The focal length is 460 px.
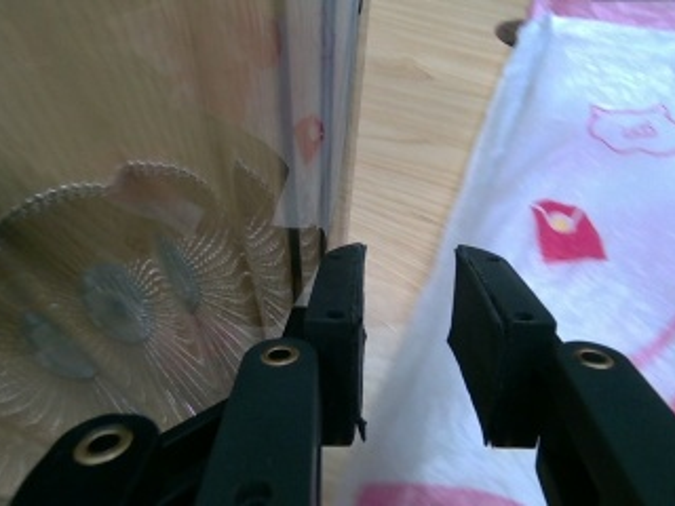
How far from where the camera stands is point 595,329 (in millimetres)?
162

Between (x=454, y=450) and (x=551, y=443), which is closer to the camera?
(x=551, y=443)

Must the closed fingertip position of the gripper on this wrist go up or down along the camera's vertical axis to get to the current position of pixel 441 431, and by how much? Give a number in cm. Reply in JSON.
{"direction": "down", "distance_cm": 5.3}

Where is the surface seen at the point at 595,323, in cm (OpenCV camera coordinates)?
(9.6, 2.6, 16.4)

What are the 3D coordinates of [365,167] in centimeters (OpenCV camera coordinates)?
(1.5, -4.3, 23.2)

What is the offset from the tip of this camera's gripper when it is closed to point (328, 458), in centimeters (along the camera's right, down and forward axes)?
(-2.0, 5.9, 3.5)

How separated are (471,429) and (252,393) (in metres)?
0.110

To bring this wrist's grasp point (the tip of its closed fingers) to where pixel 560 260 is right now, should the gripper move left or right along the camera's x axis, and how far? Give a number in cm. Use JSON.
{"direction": "right", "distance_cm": 7.5}

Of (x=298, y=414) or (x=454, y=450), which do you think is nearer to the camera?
(x=298, y=414)

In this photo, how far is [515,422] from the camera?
0.251 ft

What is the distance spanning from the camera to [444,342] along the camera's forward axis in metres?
0.170

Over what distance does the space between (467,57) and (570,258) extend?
17.6 centimetres

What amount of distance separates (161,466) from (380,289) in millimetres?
133

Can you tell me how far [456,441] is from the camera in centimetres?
14.7

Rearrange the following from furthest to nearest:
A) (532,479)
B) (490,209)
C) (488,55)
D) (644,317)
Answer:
(488,55) → (490,209) → (644,317) → (532,479)

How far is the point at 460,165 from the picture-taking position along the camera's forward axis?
0.762 feet

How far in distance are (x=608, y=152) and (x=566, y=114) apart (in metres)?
0.037

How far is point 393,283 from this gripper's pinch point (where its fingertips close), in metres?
0.077

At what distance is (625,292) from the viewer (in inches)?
6.72

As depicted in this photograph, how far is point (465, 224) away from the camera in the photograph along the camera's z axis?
207 millimetres

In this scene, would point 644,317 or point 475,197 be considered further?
point 475,197

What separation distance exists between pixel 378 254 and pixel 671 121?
18.9 centimetres

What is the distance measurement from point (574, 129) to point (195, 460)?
9.85 inches

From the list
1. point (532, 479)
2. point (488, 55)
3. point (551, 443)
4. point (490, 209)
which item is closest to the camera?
point (551, 443)

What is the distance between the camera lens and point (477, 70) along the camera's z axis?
0.289 metres

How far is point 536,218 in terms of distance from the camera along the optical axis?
0.197m

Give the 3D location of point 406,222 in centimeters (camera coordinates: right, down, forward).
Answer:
(3.2, -1.4, 20.8)
